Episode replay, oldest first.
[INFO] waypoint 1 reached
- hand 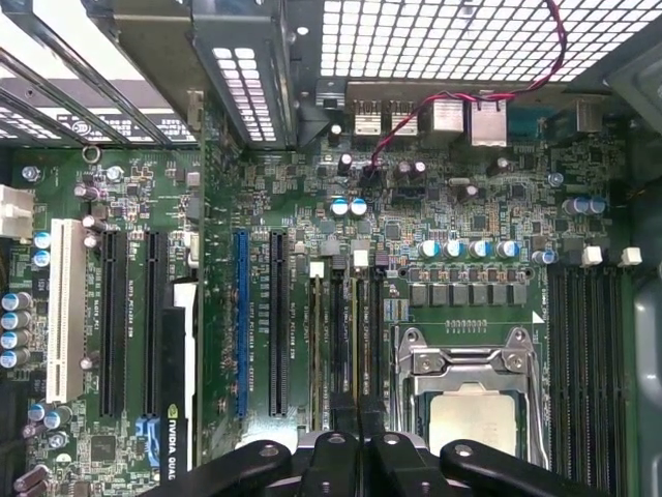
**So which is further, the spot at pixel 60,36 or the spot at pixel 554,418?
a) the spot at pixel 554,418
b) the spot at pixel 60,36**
a)

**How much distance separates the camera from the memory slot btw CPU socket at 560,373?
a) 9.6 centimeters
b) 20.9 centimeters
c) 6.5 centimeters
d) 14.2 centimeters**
b)

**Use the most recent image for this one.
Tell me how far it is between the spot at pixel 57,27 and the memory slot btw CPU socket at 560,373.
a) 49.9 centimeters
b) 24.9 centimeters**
b)

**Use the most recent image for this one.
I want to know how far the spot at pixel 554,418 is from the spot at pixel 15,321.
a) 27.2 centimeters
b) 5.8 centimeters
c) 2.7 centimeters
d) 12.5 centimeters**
a)

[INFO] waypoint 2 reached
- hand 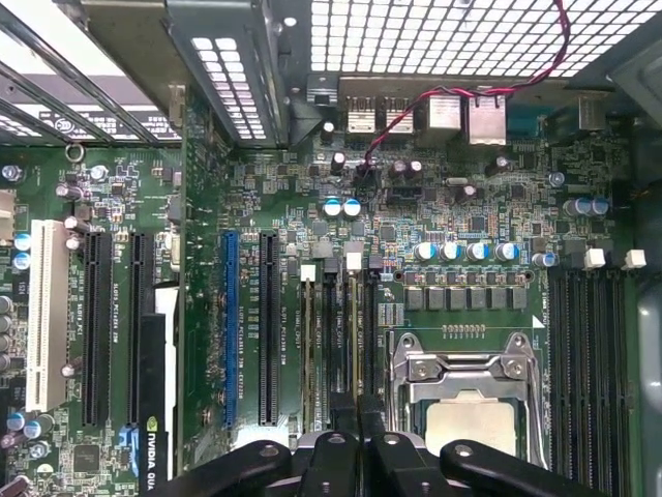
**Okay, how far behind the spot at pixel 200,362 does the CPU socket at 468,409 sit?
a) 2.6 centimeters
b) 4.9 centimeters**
b)

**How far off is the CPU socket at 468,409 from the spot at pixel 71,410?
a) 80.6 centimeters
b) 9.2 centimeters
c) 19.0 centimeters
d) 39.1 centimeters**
c)

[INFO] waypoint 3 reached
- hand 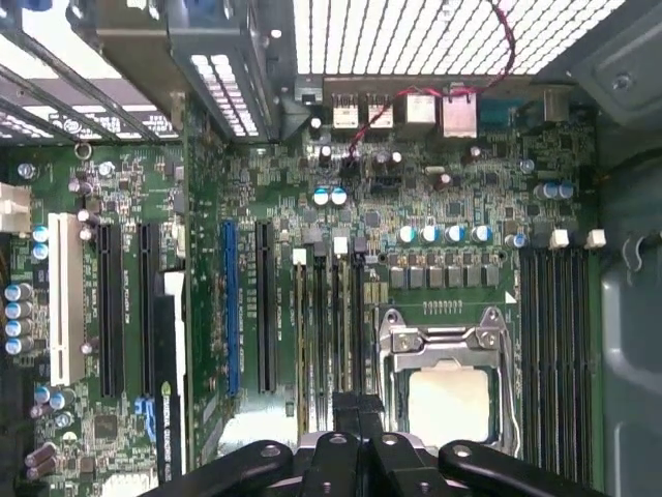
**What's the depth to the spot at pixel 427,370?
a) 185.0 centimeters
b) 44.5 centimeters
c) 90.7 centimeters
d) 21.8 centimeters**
d)

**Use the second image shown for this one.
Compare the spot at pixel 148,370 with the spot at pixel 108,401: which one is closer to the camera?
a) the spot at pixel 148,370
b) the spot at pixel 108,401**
a)

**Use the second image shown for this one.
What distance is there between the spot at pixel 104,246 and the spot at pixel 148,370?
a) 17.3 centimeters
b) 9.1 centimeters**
b)

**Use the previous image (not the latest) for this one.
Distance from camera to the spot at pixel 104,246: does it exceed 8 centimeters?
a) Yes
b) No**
a)

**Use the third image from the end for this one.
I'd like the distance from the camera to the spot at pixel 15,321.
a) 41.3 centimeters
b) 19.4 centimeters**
b)

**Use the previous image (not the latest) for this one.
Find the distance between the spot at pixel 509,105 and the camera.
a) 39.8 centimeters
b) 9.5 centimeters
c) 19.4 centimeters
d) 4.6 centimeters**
c)

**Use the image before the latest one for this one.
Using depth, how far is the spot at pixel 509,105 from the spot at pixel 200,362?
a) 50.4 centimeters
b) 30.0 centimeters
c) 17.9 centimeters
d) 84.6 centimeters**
c)

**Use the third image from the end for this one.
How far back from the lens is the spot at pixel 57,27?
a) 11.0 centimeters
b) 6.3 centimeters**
a)

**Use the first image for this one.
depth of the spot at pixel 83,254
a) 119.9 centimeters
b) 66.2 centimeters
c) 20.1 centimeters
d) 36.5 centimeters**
c)

